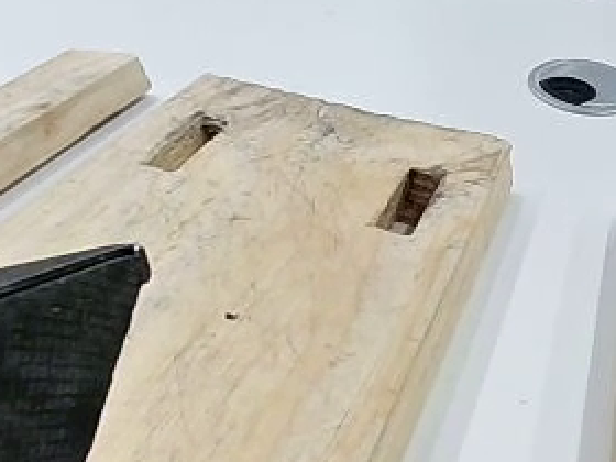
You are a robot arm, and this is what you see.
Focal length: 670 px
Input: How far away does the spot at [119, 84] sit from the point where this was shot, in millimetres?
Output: 319mm
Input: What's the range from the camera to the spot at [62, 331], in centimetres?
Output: 8.6cm
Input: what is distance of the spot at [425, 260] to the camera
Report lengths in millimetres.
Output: 201mm
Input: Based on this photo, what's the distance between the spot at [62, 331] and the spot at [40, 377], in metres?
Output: 0.006m
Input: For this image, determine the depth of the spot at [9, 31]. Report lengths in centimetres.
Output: 40.1cm
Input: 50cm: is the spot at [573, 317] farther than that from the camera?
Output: no
